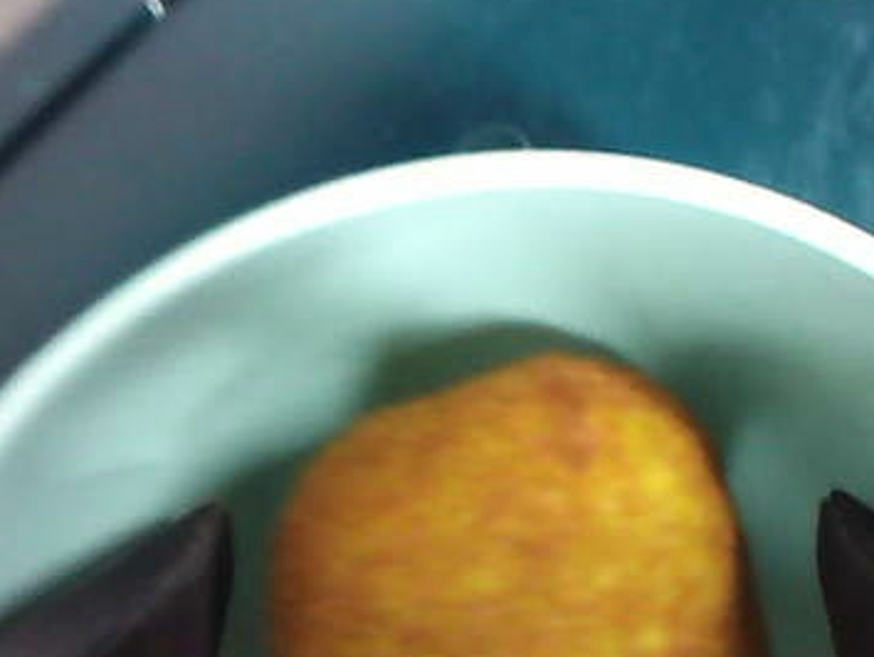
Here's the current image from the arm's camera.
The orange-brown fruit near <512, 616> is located 17 mm from the end effector's fingertips.
